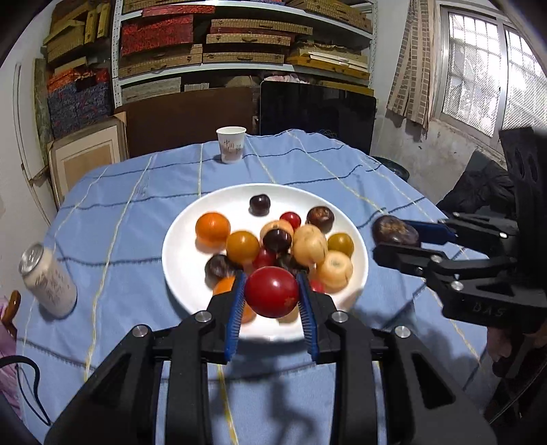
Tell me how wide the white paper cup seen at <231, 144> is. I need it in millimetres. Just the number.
61

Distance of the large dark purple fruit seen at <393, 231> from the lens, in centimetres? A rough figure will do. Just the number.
14

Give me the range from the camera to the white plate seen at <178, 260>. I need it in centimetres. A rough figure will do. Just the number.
23

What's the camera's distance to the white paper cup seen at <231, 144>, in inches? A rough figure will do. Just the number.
19

